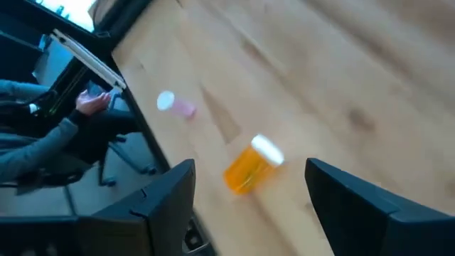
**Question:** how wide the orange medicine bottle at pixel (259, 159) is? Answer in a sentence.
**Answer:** The orange medicine bottle at pixel (259, 159) has a width of 4.8 centimetres.

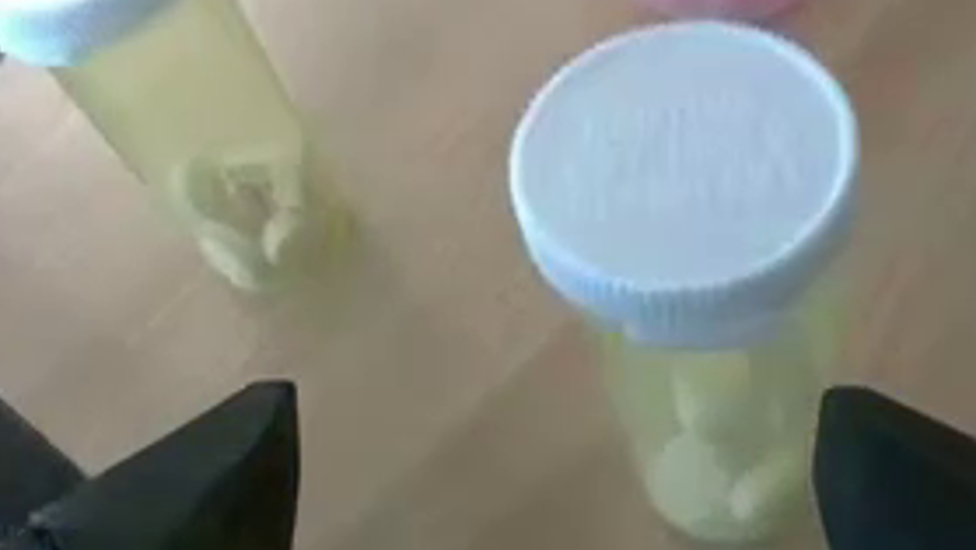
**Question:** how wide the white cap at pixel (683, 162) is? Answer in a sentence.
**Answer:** The white cap at pixel (683, 162) has a width of 2.6 centimetres.

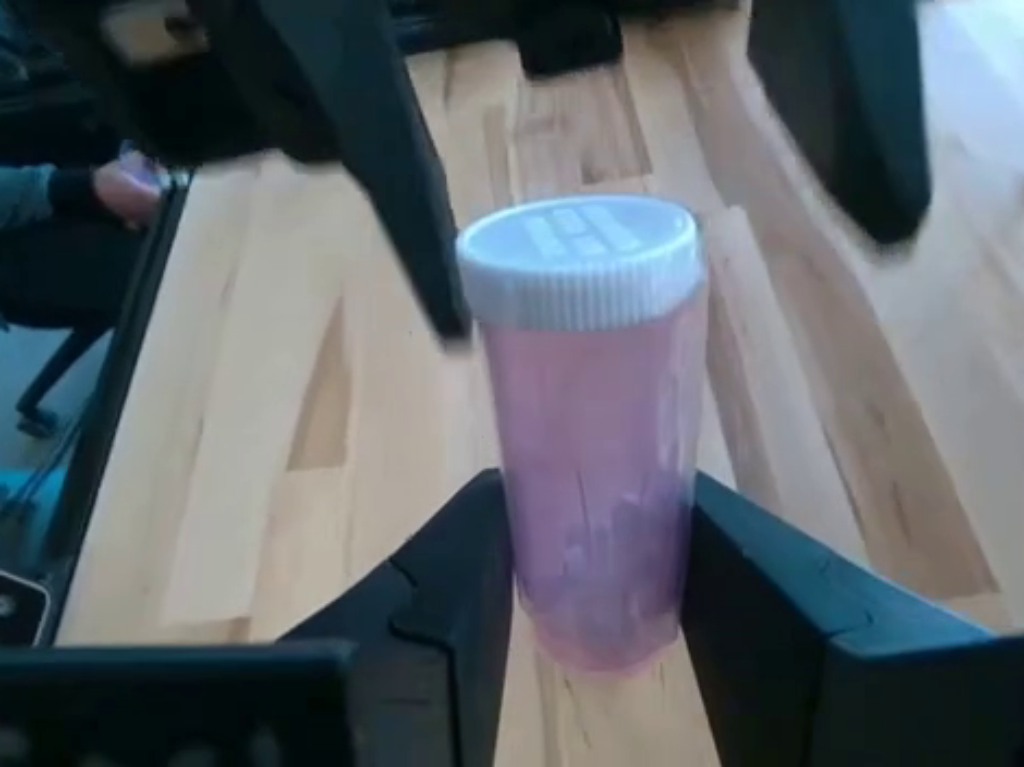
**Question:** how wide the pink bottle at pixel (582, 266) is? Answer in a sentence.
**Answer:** The pink bottle at pixel (582, 266) has a width of 2.4 centimetres.

